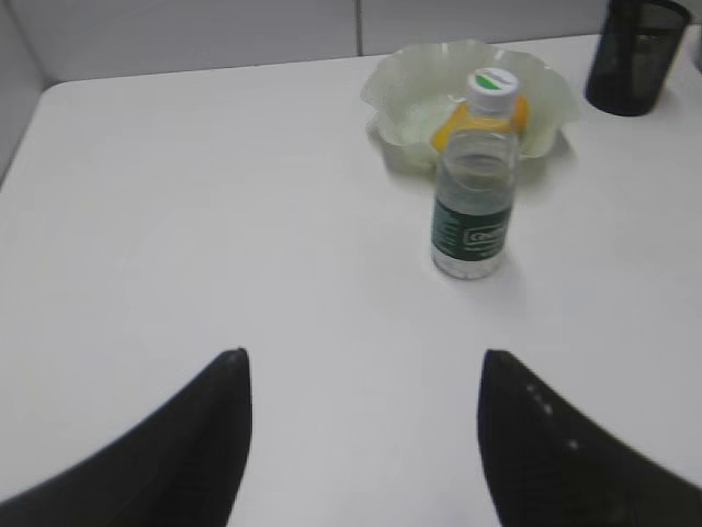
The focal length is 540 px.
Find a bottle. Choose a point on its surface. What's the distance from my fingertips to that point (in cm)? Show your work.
Where the fingertips would meet: pixel (363, 403), depth: about 12.0 cm
Bottle: pixel (476, 178), depth: about 37.7 cm
Forward = object depth - fingertip depth = 37.7 - 12.0 = 25.7 cm
Right of the fingertips: about 8.5 cm
Down from the fingertips: about -8.1 cm
Straight-line distance = sqrt(forward^2 + right^2 + down^2) = sqrt(25.7^2 + 8.5^2 + (-8.1)^2) = 28.3 cm
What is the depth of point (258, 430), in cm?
36.6
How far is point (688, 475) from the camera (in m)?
0.34
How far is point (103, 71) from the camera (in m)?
0.68
